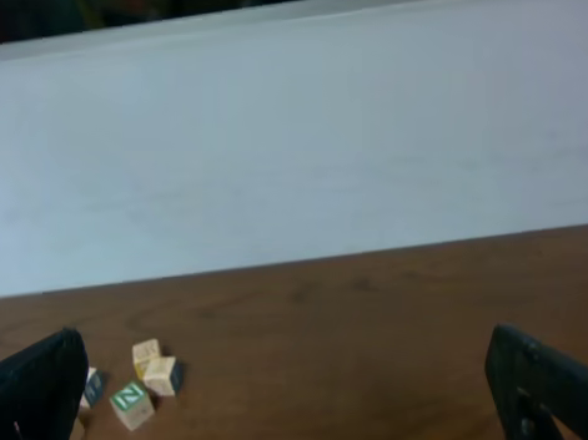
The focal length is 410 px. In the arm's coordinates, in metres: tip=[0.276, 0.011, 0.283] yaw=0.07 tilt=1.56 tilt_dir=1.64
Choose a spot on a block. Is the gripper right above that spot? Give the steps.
Block: pixel (134, 408)
Going straight down, the gripper lands: below the image
Error right in the image ~ -0.190 m
Error up in the image ~ 0.219 m
Image right, in the arm's axes = (cos(yaw), sin(yaw)) = (cos(0.07), sin(0.07)) = (0.998, 0.070)
Image up, in the arm's axes = (-sin(yaw), cos(yaw)) = (-0.070, 0.998)
Move = error right * image right + error up * image up = -0.190 * (0.998, 0.070) + 0.219 * (-0.070, 0.998) = (-0.205, 0.205) m
New position = tip + move = (0.276, 0.011) + (-0.205, 0.205) = (0.071, 0.216) m
Length of the move = sqrt((-0.205)**2 + 0.205**2) = 0.290 m
Lined up (within 0.02 m)? 0.290 >= 0.02, so no
